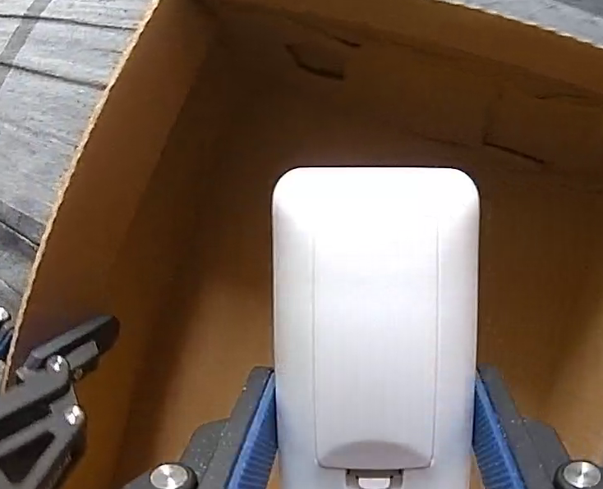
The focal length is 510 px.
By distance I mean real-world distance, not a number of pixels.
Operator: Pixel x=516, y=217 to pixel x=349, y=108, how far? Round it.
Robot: 0.11 meters.
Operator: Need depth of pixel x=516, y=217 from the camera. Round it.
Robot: 0.24 meters.
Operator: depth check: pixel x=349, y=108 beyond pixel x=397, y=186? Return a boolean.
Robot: True
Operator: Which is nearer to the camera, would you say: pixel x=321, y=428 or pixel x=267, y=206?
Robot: Pixel x=321, y=428.
